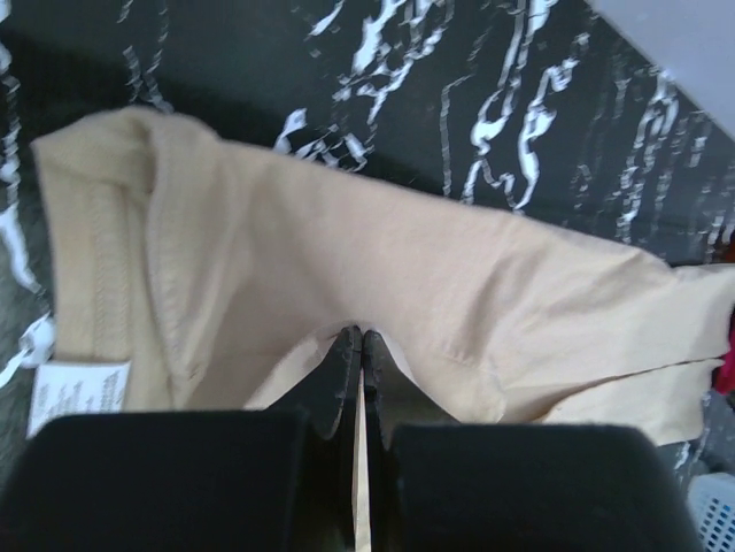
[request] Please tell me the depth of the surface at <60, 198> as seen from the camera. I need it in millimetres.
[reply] About 159 millimetres
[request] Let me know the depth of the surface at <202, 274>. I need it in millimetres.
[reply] About 189 millimetres
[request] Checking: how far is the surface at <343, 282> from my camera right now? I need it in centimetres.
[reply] About 23.2 centimetres
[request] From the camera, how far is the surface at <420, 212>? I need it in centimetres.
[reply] About 24.2 centimetres
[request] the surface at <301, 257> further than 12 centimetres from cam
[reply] Yes
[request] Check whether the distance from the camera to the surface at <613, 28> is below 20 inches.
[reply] Yes
